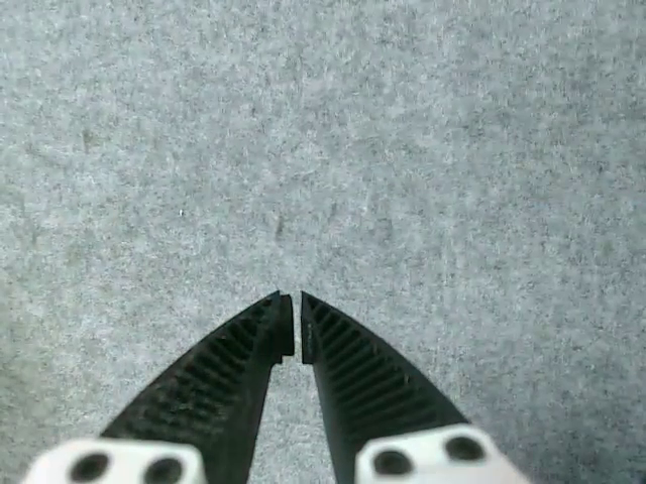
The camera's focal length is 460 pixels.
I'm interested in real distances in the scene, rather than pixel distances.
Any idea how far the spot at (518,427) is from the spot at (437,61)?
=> Approximately 209 mm.
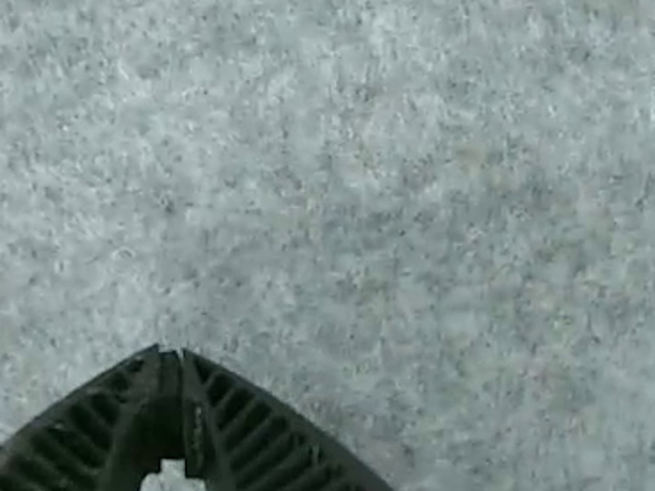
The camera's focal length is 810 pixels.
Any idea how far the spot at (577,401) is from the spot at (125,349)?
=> Approximately 81 mm.
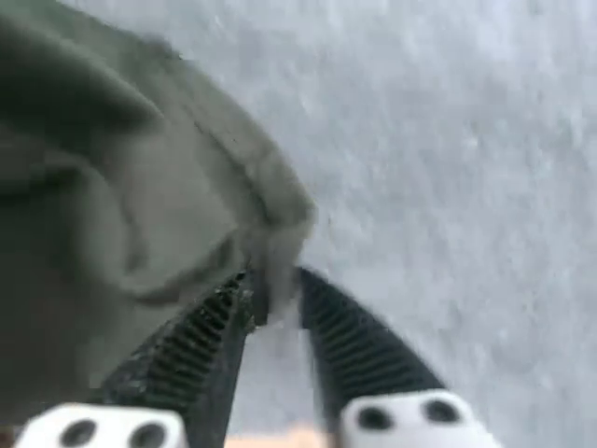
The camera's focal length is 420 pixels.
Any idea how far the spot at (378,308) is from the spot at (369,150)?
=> Approximately 84 mm.
